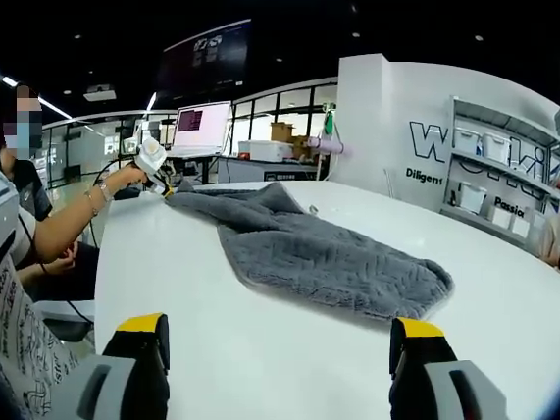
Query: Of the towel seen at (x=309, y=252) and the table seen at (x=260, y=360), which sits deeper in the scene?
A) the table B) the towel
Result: B) the towel
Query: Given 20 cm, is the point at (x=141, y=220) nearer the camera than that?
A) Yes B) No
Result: B) No
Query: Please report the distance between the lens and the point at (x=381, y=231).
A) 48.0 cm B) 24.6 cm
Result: A) 48.0 cm
